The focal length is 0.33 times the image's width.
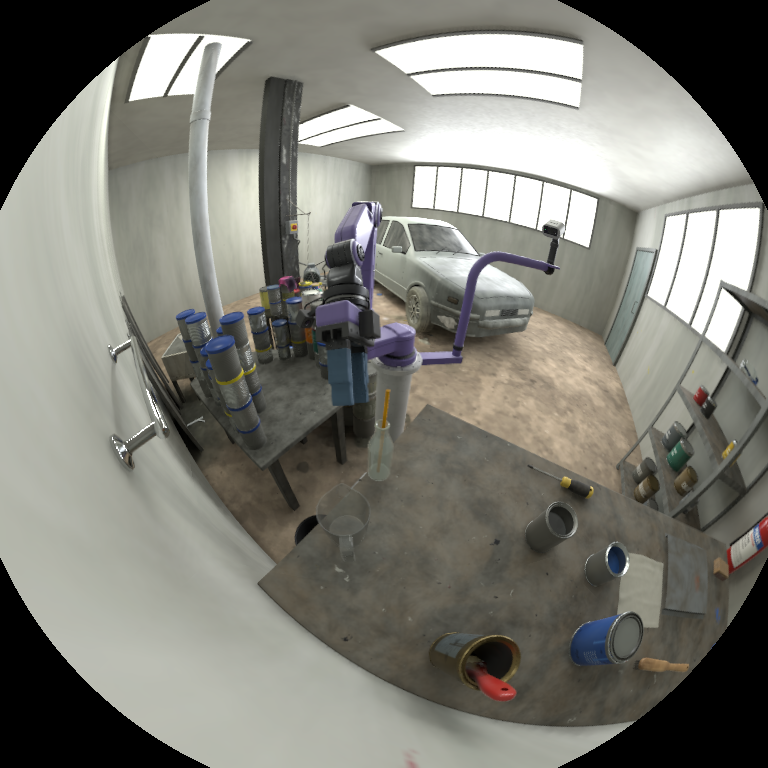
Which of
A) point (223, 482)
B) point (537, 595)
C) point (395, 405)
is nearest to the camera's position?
point (537, 595)

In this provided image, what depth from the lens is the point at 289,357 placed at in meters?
1.491

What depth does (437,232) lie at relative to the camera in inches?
131.96

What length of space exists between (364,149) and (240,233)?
2.938 m

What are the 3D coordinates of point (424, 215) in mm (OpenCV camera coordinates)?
(978, -4070, 5149)

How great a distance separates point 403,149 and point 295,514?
18.951 feet

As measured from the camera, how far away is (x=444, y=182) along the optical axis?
440.6 centimetres

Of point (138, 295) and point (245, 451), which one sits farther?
point (138, 295)

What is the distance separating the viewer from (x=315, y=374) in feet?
4.522

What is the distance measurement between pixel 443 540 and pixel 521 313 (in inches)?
118.42

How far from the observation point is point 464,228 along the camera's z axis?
4818 millimetres

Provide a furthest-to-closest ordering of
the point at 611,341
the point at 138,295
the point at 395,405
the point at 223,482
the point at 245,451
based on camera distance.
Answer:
the point at 611,341
the point at 138,295
the point at 223,482
the point at 245,451
the point at 395,405

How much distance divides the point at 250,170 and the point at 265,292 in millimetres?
3389

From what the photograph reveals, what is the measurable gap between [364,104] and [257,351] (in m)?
3.021

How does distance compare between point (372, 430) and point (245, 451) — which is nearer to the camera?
point (245, 451)

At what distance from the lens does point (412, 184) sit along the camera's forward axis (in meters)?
4.792

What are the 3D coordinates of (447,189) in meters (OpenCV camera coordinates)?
(1.446, -4.430, 4.473)

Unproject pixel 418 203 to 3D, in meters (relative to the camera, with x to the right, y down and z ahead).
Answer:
(0.835, -4.371, 5.036)

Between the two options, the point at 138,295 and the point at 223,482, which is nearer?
the point at 223,482

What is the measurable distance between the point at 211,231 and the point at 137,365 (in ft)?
14.529

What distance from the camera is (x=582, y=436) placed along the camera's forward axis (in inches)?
71.81

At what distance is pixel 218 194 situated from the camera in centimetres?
271.9

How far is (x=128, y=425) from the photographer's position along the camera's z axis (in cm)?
26.4
